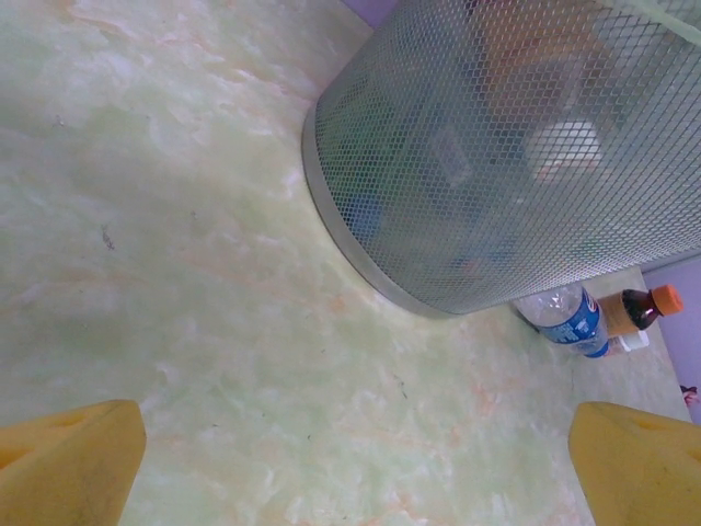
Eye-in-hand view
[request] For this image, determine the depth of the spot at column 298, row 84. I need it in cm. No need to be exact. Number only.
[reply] 33
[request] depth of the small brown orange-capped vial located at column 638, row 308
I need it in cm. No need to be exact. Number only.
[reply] 44
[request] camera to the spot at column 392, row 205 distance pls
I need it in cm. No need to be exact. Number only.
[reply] 24
